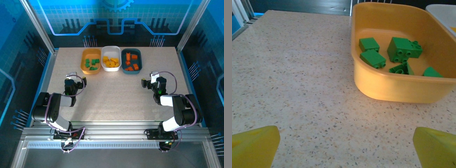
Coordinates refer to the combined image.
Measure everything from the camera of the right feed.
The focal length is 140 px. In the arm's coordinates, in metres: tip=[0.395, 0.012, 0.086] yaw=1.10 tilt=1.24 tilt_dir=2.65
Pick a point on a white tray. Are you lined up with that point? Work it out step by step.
White tray: at (442, 12)
Where the gripper would land if lowered vertically: (340, 163)
Error right in the image ≈ 0.237 m
Error up in the image ≈ 0.324 m
Image right, in the arm's axes = (cos(yaw), sin(yaw)) = (cos(1.10), sin(1.10)) = (0.454, 0.891)
Image up, in the arm's axes = (-sin(yaw), cos(yaw)) = (-0.891, 0.454)
Move = error right · image right + error up · image up = 0.237 · (0.454, 0.891) + 0.324 · (-0.891, 0.454) = (-0.181, 0.358) m
Goal = tip + move = (0.395, 0.012) + (-0.181, 0.358) = (0.214, 0.370) m
Distance to move = √((-0.181)² + 0.358²) = 0.401 m
Lined up (within 0.02 m)? 0.401 ≥ 0.02, so no
